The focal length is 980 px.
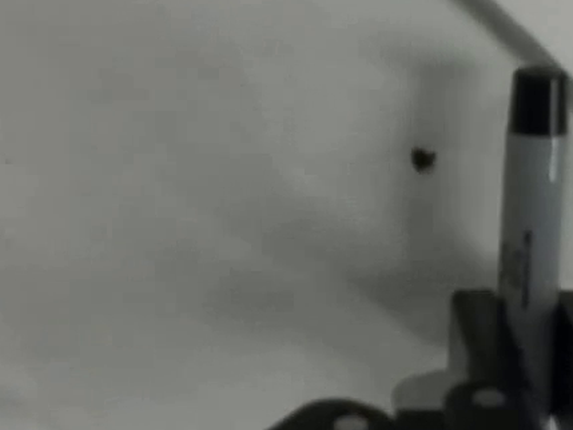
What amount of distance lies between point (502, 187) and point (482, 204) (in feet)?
0.039

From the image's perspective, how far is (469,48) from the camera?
16.5cm

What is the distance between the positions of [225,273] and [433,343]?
0.137 ft

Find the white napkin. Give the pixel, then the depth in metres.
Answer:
(92, 80), 0.173 metres

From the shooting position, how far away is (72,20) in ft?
0.556

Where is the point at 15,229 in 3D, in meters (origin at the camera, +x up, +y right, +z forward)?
(-0.003, -0.050, 0.184)

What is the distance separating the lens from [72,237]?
183 mm

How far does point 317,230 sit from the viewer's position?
7.03 inches

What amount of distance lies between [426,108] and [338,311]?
0.138 ft

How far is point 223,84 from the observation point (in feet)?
0.560

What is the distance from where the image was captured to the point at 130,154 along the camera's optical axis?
6.96 inches

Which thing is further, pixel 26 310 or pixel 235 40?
pixel 26 310

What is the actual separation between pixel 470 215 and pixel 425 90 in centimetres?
2.5

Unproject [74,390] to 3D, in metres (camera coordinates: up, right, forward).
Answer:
(-0.035, -0.041, 0.195)

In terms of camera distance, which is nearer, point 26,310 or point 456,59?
point 456,59

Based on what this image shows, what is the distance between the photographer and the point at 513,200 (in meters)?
0.160

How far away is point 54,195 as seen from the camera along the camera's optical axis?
0.181m

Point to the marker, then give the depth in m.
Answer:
(534, 200), 0.158 m
